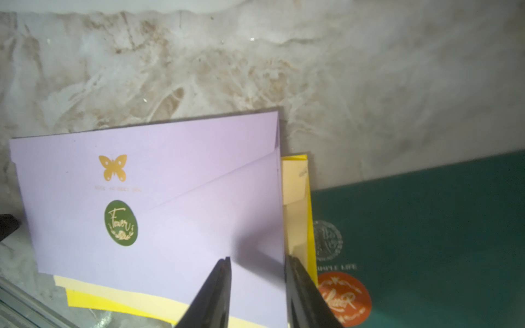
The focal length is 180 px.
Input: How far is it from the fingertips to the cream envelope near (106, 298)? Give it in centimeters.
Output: 13.8 centimeters
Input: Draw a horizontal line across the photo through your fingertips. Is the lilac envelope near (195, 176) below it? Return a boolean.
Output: false
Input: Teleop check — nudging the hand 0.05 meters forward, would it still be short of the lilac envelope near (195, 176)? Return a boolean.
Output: false
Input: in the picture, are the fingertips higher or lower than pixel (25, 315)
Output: higher
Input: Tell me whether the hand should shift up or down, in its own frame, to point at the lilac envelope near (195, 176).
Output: up
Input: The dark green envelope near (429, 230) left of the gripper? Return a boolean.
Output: false
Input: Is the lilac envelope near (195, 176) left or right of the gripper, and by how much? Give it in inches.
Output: left 1.4 inches
